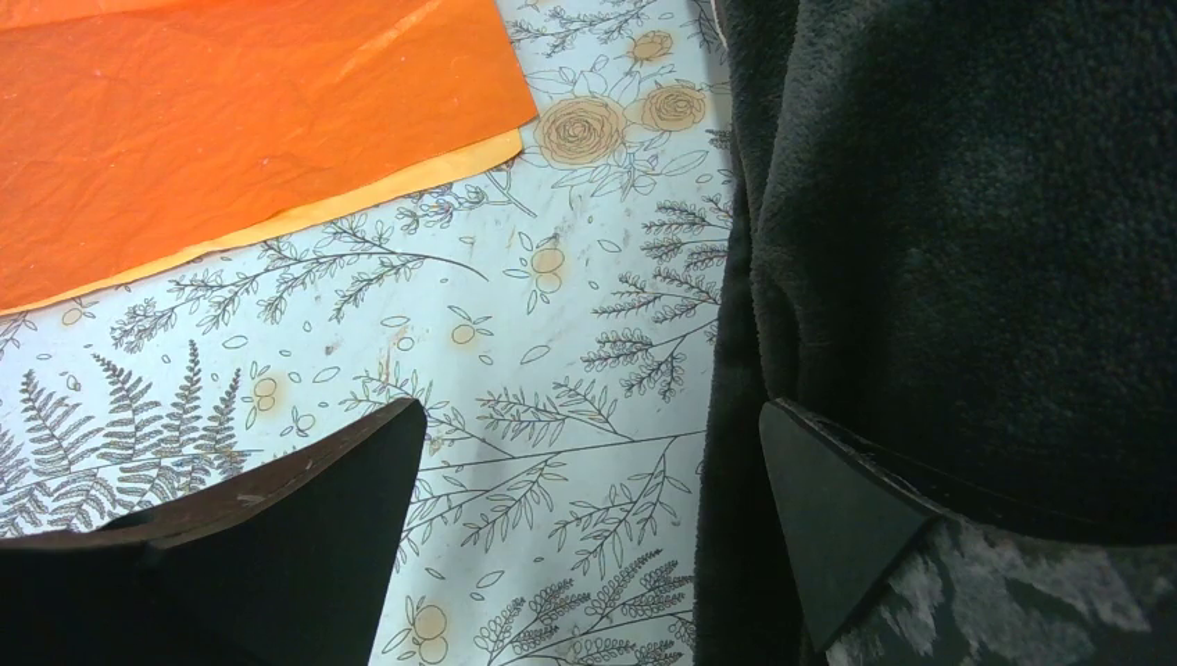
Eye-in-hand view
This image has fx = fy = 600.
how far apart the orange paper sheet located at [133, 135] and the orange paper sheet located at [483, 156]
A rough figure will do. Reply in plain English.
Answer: approx 18 centimetres
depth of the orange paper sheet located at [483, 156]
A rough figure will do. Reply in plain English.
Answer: 26 centimetres, roughly.
